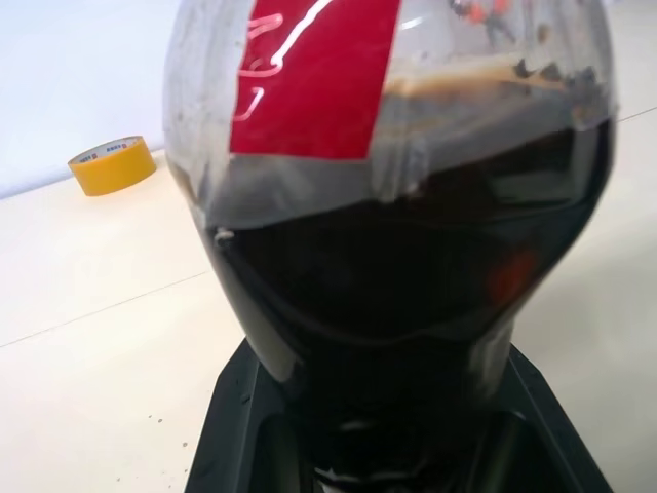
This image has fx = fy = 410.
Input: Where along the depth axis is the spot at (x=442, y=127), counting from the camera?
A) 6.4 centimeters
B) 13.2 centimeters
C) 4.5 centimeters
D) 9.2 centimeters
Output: A) 6.4 centimeters
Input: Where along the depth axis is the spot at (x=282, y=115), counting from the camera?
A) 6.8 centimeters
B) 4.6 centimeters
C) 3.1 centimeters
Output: A) 6.8 centimeters
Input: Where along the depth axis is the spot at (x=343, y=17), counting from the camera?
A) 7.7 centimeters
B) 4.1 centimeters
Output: A) 7.7 centimeters
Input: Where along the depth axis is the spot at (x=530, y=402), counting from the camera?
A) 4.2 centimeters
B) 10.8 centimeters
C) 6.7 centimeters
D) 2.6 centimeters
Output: C) 6.7 centimeters
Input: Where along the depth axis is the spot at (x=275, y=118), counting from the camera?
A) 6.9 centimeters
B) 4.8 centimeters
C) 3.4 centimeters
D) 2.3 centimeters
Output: A) 6.9 centimeters
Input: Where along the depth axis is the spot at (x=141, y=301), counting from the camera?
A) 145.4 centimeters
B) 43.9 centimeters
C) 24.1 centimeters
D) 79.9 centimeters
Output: C) 24.1 centimeters
